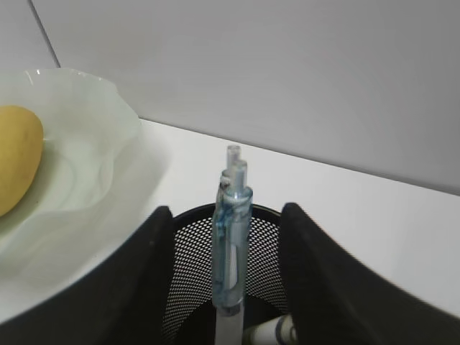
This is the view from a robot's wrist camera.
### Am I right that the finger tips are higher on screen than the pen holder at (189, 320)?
Yes.

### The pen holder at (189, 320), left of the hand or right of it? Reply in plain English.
Left, as far as I can tell.

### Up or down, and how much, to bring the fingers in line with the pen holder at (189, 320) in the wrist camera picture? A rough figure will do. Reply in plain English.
Estimate: 9 cm down.

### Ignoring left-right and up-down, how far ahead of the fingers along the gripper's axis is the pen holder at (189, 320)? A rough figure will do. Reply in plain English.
About 4 cm along the axis.

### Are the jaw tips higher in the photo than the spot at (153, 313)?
Yes.

